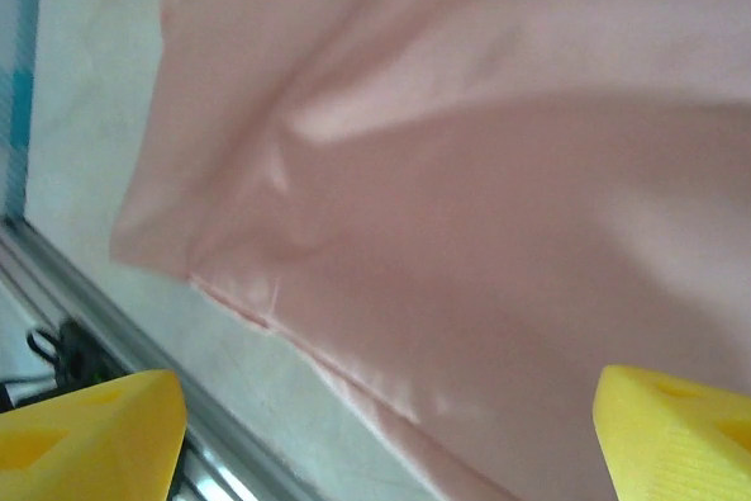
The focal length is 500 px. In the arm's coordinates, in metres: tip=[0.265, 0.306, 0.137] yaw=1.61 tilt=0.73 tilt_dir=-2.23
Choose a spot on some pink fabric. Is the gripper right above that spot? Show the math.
Pink fabric: at (485, 155)
Where the gripper would land: (567, 290)
Offset right in the image: about -0.033 m
Offset up in the image: about 0.055 m
Image right, in the arm's axes = (cos(yaw), sin(yaw)) = (cos(1.61), sin(1.61)) = (-0.039, 0.999)
Image up, in the arm's axes = (-sin(yaw), cos(yaw)) = (-0.999, -0.039)
Move = offset right * image right + offset up * image up = -0.033 * (-0.039, 0.999) + 0.055 * (-0.999, -0.039) = (-0.054, -0.035) m
Target = tip + move = (0.265, 0.306) + (-0.054, -0.035) = (0.211, 0.271) m
Distance to move = sqrt((-0.054)^2 + (-0.035)^2) = 0.064 m
Lined up (within 0.02 m)? 0.064 >= 0.02, so no
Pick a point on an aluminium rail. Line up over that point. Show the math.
Aluminium rail: at (107, 334)
Where the gripper would land: (567, 290)
Offset right in the image: about -0.389 m
Offset up in the image: about -0.075 m
Image right, in the arm's axes = (cos(yaw), sin(yaw)) = (cos(1.61), sin(1.61)) = (-0.039, 0.999)
Image up, in the arm's axes = (-sin(yaw), cos(yaw)) = (-0.999, -0.039)
Move = offset right * image right + offset up * image up = -0.389 * (-0.039, 0.999) + (-0.075) * (-0.999, -0.039) = (0.090, -0.386) m
Target = tip + move = (0.265, 0.306) + (0.090, -0.386) = (0.355, -0.080) m
Distance to move = sqrt(0.090^2 + (-0.386)^2) = 0.396 m
Lined up already (within 0.02 m)? 0.396 >= 0.02, so no
